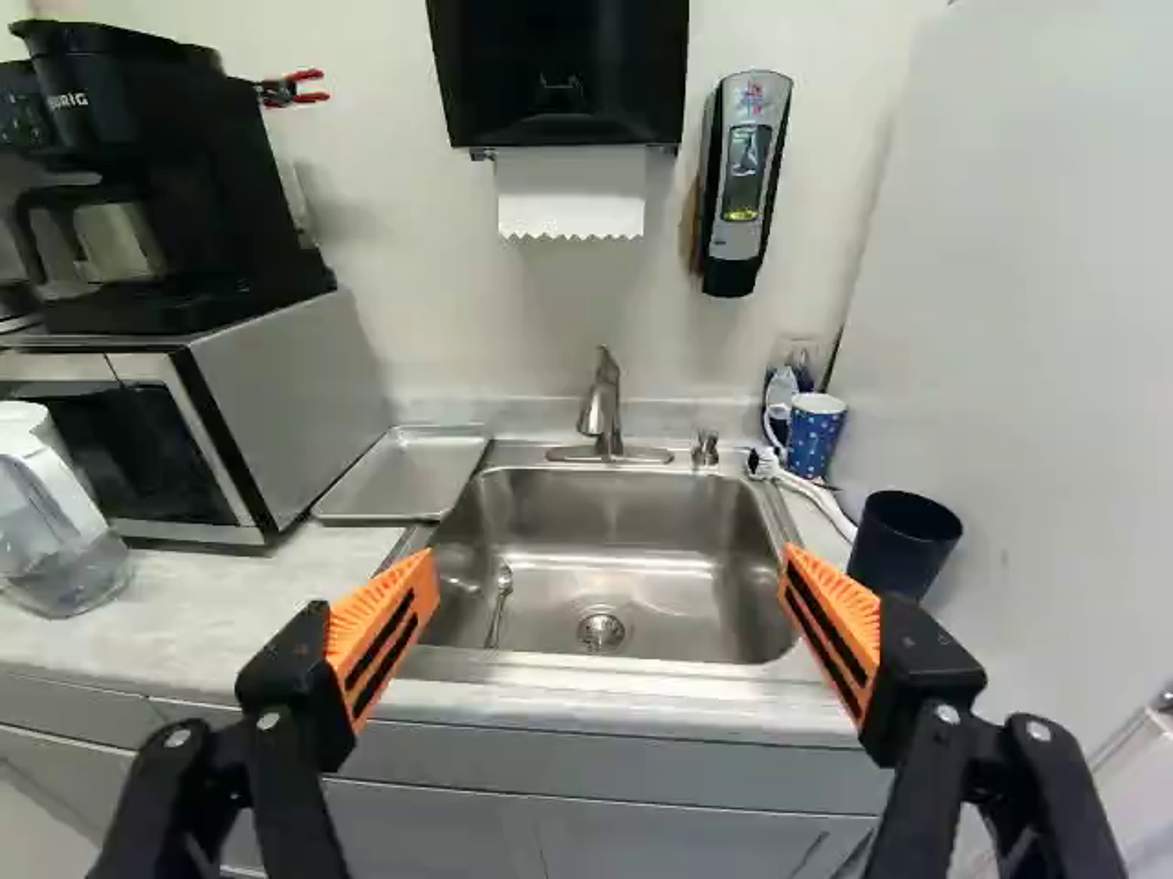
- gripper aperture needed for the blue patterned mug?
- The blue patterned mug is roughly 3.0 inches across.
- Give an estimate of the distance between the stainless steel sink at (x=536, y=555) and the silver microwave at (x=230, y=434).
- A string stretched from the stainless steel sink at (x=536, y=555) to the silver microwave at (x=230, y=434) would measure 21.5 inches.
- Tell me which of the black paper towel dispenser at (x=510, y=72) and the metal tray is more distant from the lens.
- Between the metal tray and the black paper towel dispenser at (x=510, y=72), the one that lies farther from the camera is the metal tray.
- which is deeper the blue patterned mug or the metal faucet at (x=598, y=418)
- Between the blue patterned mug and the metal faucet at (x=598, y=418), the greater distance from the camera belongs to the blue patterned mug.
